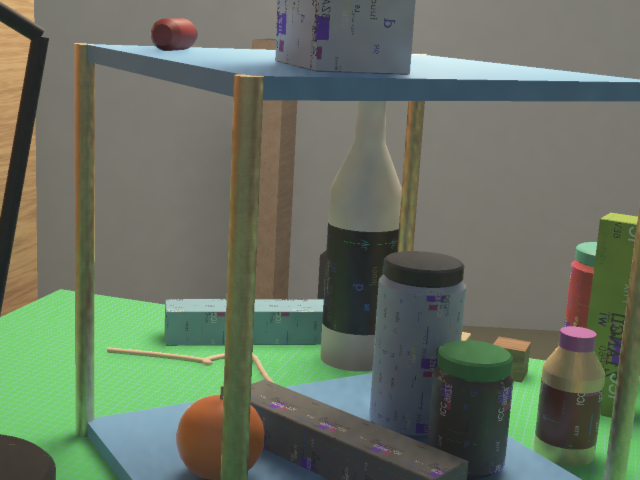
- For this image, is the camera closer to the plug at pixel <173, 34> or not, when compared with the bottle at pixel <359, 242>? Format: JSON
- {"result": true}
- is the jar at pixel <413, 335> further away than 1.4 m from cam
Format: JSON
- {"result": false}
- I'd like the distance from the camera to the box at pixel <268, 322>. Answer in meters. Format: JSON
- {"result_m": 1.086}
- depth from camera for point <351, 115>
Answer in meters. Format: JSON
- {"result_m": 4.088}
- Point <392, 109> or point <146, 361>, farther from camera? Format: JSON
- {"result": "point <392, 109>"}
